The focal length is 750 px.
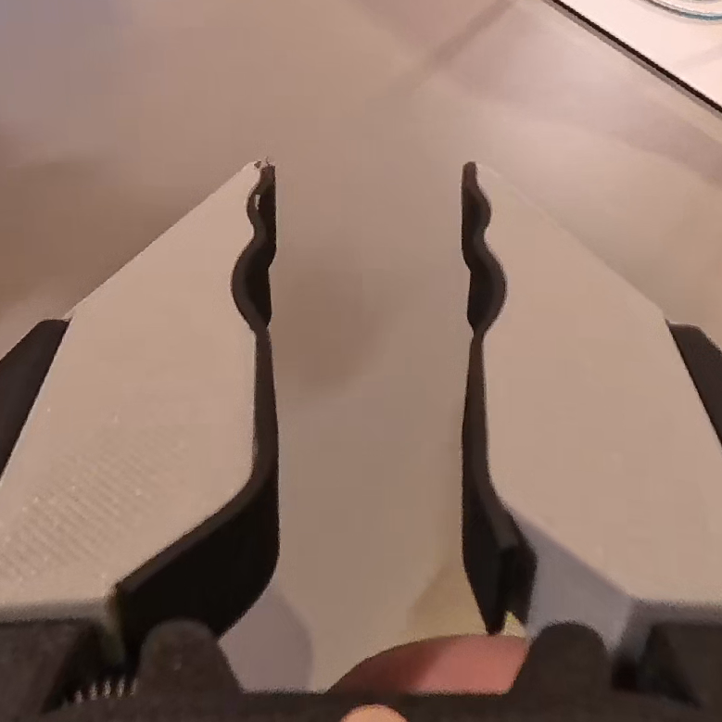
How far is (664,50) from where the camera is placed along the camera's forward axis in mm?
354

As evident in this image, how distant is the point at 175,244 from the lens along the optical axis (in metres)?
0.107

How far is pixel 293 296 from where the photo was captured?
24.8cm

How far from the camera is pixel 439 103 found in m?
0.311

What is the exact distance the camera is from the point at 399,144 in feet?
0.963
